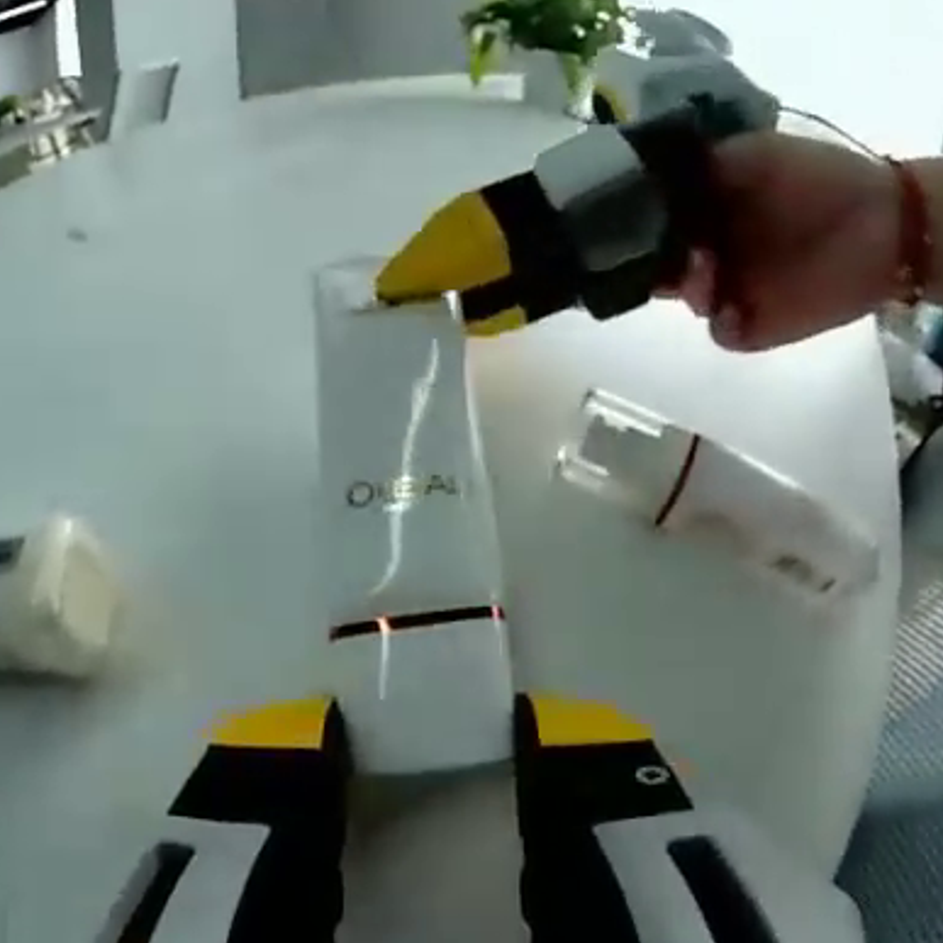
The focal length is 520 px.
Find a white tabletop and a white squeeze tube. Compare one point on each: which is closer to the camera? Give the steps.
White tabletop: pixel (8, 369), depth ~ 21.4 cm
White squeeze tube: pixel (405, 520), depth ~ 12.3 cm
Compare the depths: 12.3 < 21.4
Closer to the camera: white squeeze tube
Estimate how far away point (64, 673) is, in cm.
11.5
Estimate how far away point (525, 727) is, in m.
0.094
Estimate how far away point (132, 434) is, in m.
0.184
